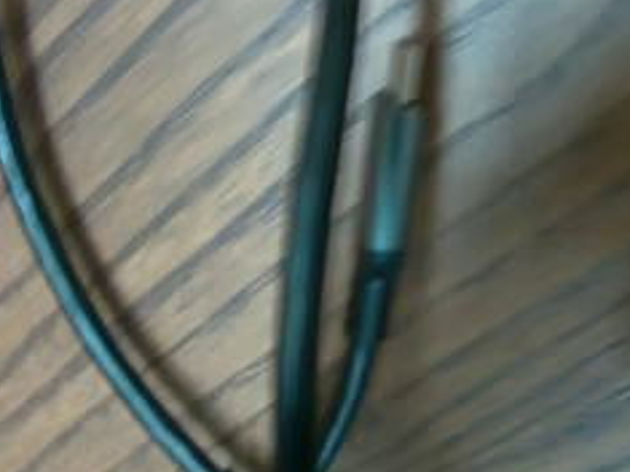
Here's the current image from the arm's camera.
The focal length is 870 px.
Let me know the depth of point x=524, y=30. (Unit: cm)

That's 11.9 centimetres.

Point x=379, y=170 — depth? (Unit: cm)

12.9 centimetres or so.

Estimate how far from the lens point x=317, y=269 is. (Unit: cm)

Approximately 13.5 centimetres.

Determine whether point x=609, y=181 is positioned at a distance of less than 7 centimetres from the camera. Write 1 for yes and 0 for no.

0

quick q: point x=556, y=20 farther from cam than point x=210, y=159? Write 1 for yes and 0 for no.

0

Determine the distance from point x=524, y=30 to point x=609, y=181. (Unit: cm)

Approximately 2.4 centimetres.

How far is it from point x=379, y=170 over to point x=465, y=363? (Unit: cm)

About 3.2 centimetres.

